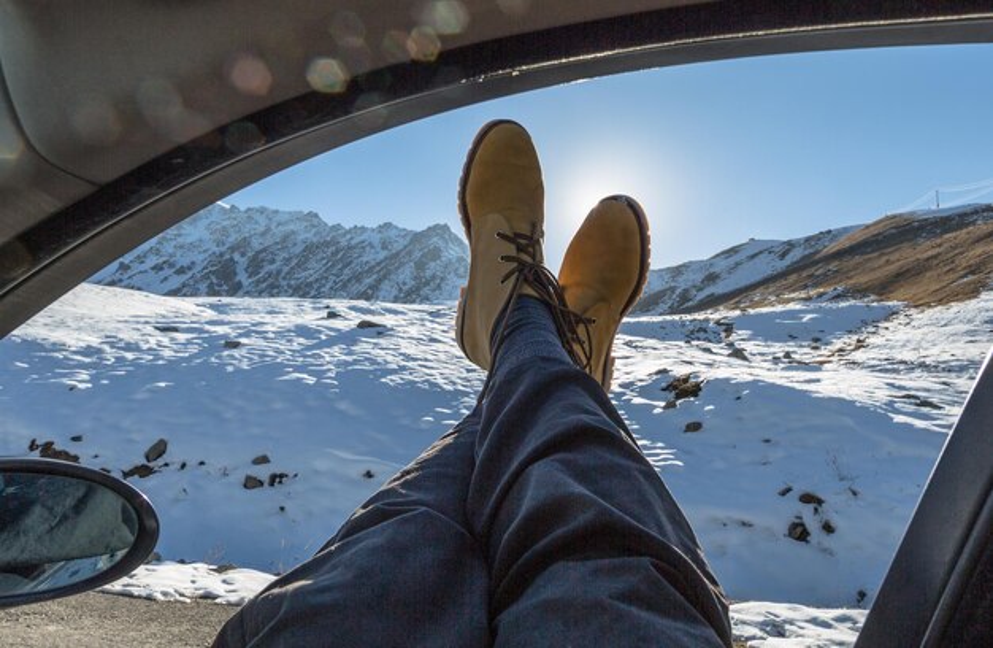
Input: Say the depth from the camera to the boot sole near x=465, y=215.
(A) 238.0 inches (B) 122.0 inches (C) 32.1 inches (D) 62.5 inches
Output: C
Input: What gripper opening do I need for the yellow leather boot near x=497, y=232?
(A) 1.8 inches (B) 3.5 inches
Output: B
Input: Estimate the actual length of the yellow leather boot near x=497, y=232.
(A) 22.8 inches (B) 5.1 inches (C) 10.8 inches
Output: C
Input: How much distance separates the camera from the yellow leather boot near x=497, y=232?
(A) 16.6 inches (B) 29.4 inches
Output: B
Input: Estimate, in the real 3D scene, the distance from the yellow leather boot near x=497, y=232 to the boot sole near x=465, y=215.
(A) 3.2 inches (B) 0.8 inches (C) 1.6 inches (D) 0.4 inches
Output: A
